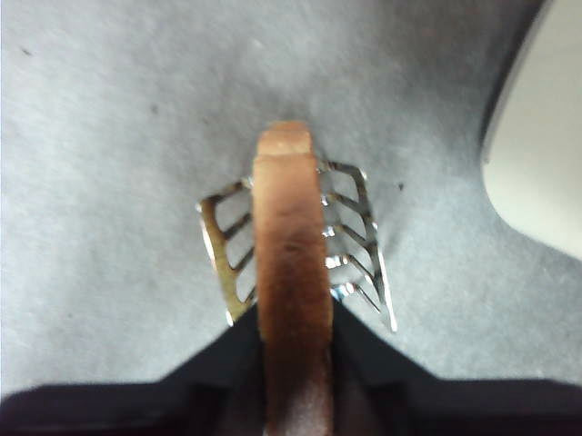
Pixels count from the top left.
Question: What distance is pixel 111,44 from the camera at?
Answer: Looks like 22.7 centimetres.

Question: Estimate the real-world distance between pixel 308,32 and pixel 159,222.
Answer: About 13.8 centimetres apart.

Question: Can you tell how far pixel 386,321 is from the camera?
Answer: About 26.0 centimetres from the camera.

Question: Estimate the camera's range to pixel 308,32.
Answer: Pixel 308,32 sits about 22.7 centimetres away.

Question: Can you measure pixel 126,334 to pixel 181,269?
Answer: That's roughly 5.6 centimetres.

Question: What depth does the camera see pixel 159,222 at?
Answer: The depth is 24.6 centimetres.

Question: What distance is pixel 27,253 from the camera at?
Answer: Looks like 24.9 centimetres.

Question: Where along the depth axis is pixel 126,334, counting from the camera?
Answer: About 25.9 centimetres from the camera.

